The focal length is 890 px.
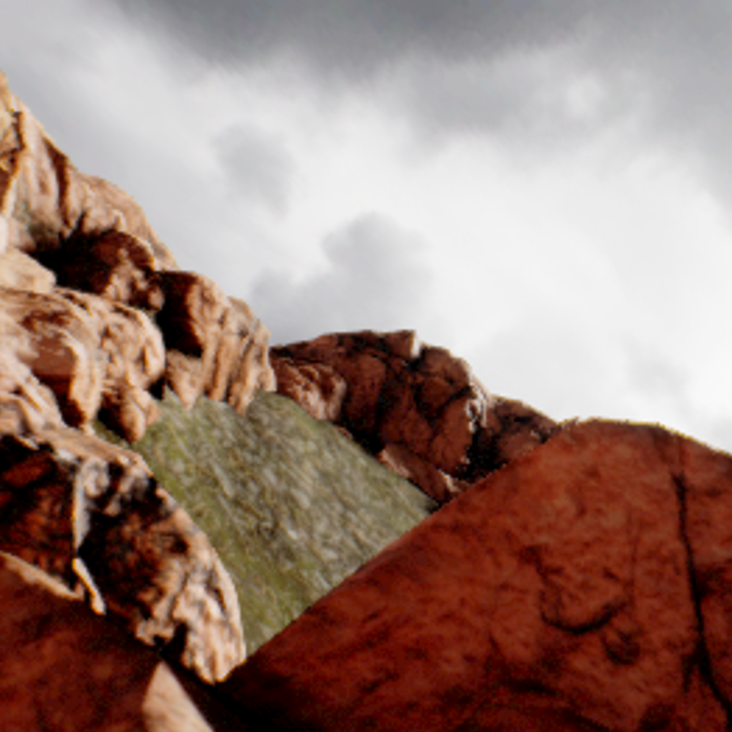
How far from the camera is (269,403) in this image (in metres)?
62.1

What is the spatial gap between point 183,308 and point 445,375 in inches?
1125

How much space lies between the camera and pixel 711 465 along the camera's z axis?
73.1ft

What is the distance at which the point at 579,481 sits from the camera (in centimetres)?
2186

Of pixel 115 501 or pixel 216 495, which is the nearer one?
pixel 115 501

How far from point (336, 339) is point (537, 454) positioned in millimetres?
54766

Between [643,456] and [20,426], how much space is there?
14341mm

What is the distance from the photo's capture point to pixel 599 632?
19.6m

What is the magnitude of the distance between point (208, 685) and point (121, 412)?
2640cm

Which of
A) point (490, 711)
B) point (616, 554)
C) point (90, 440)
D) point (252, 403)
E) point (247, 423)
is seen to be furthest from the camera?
point (252, 403)

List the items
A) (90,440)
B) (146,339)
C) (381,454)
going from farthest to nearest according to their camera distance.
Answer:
1. (381,454)
2. (146,339)
3. (90,440)

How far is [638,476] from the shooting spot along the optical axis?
21998mm

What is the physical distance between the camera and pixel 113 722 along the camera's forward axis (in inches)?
524

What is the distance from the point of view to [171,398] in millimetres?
48410

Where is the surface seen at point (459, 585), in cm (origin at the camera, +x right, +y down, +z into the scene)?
(225, 488, 2039)

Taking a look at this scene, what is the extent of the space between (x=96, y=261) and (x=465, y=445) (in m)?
34.1

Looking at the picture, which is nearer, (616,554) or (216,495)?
(616,554)

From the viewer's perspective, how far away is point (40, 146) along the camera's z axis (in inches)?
1971

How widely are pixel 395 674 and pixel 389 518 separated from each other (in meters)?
40.4

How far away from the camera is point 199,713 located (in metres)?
13.5

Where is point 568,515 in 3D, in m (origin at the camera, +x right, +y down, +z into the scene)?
(4.98, 3.62, 21.33)

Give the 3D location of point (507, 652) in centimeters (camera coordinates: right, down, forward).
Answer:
(318, 617, 1957)

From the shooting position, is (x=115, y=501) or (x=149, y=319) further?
(x=149, y=319)
